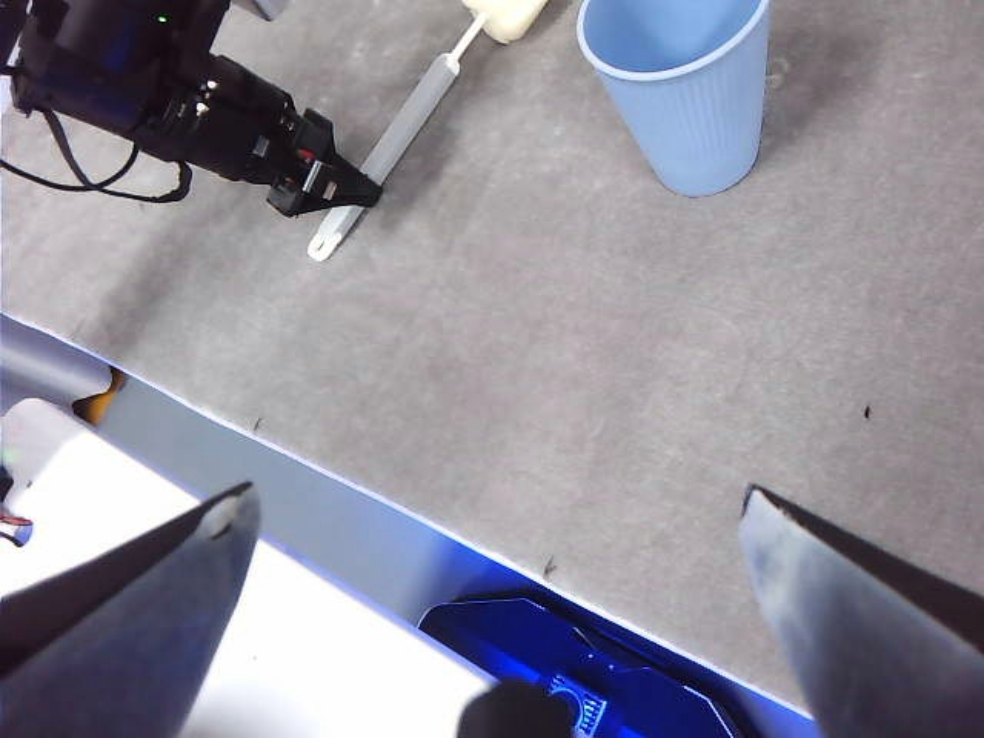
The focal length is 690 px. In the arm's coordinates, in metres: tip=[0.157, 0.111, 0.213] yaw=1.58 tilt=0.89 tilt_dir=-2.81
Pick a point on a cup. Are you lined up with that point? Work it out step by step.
Cup: at (695, 111)
Where the gripper would land, going straight down: (667, 622)
Error right in the picture ≈ 0.045 m
Error up in the picture ≈ 0.203 m
Picture right, in the arm's axes = (cos(yaw), sin(yaw)) = (cos(1.58), sin(1.58)) = (-0.009, 1.000)
Picture up, in the arm's axes = (-sin(yaw), cos(yaw)) = (-1.000, -0.009)
Move = error right * picture right + error up * picture up = 0.045 * (-0.009, 1.000) + 0.203 * (-1.000, -0.009) = (-0.203, 0.043) m
Target = tip + move = (0.157, 0.111) + (-0.203, 0.043) = (-0.046, 0.154) m
Length of the move = sqrt((-0.203)^2 + 0.043^2) = 0.208 m
Lined up (within 0.02 m)? 0.208 >= 0.02, so no
